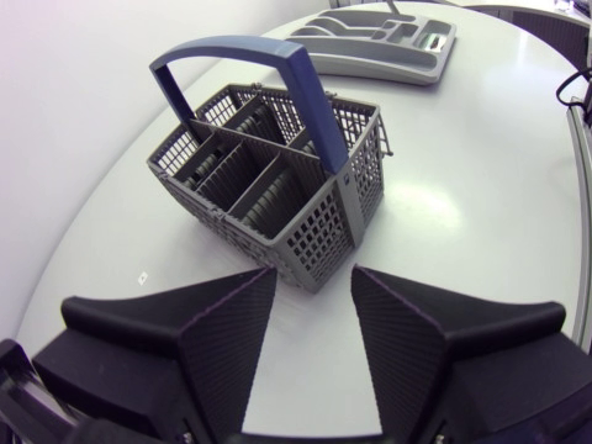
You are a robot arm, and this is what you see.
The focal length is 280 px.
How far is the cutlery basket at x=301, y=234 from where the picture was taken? ~19.7cm
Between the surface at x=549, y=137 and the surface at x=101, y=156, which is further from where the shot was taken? the surface at x=101, y=156
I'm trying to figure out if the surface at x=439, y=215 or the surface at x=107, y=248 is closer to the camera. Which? the surface at x=439, y=215
